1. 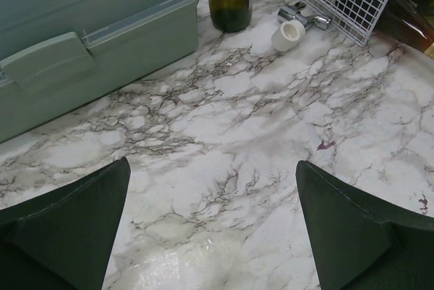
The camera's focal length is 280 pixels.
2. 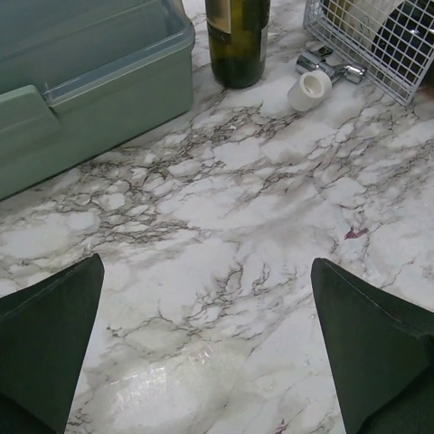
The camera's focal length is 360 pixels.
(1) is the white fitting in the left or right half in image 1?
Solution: right
